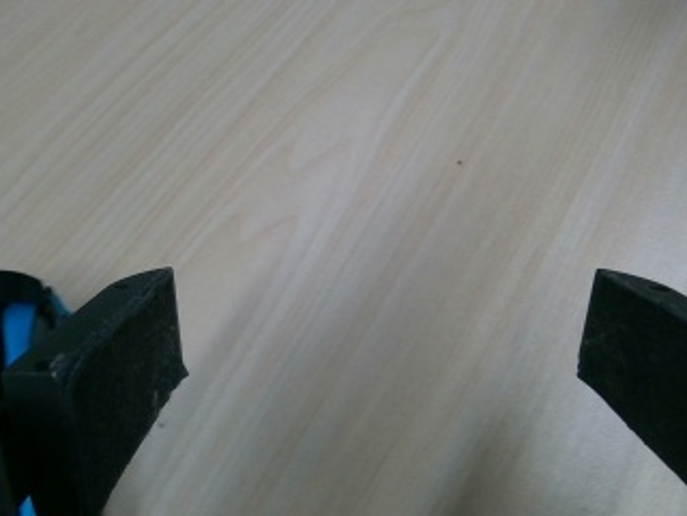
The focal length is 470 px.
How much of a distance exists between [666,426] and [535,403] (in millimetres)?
64

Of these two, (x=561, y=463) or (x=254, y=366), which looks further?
(x=254, y=366)

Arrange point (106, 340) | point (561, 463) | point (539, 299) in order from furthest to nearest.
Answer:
1. point (539, 299)
2. point (561, 463)
3. point (106, 340)

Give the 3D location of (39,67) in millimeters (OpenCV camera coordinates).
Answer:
(-168, -105, 254)

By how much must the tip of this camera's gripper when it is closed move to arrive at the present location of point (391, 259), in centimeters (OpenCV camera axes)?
(0.9, -0.7, 5.3)

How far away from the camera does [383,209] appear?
0.177 meters

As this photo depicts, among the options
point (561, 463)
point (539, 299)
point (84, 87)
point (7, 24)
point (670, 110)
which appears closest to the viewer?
point (561, 463)

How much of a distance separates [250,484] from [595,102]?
0.614ft

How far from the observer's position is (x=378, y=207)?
0.178 meters

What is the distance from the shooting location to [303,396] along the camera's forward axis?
15.0 centimetres

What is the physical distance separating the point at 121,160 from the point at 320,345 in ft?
0.432

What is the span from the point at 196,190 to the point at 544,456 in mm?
160

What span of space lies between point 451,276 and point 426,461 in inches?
2.36

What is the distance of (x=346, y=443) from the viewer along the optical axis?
0.142 meters

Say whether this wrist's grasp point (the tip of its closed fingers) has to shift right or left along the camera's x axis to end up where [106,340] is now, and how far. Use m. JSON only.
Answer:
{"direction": "left", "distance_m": 0.044}

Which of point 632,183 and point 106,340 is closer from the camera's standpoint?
point 106,340

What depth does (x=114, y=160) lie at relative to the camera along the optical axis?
0.213m

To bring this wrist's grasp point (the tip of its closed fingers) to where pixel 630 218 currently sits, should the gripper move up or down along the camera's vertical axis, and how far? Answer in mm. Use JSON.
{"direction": "up", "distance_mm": 21}

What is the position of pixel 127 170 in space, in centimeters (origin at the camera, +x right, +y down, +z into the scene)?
(-9.7, -3.9, 20.8)

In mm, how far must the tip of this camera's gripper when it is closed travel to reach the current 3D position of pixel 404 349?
46

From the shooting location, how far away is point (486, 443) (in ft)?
0.445

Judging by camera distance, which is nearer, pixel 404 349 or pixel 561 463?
pixel 561 463

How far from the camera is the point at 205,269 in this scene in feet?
0.584

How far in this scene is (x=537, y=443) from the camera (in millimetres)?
133

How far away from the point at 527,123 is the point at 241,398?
148 millimetres

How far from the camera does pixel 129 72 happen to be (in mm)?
239

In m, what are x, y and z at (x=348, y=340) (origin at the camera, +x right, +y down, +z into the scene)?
(0.002, 0.028, 0.156)
